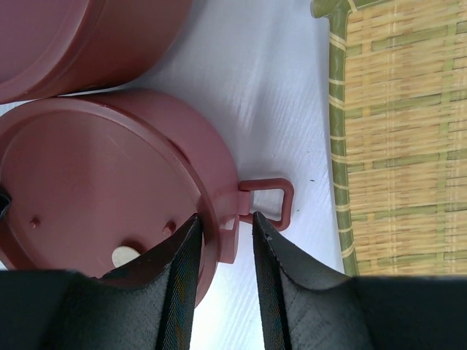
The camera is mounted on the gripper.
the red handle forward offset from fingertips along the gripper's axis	0.042 m
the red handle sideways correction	0.028 m right
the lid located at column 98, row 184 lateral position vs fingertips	0.074 m left
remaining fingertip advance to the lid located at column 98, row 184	0.022 m
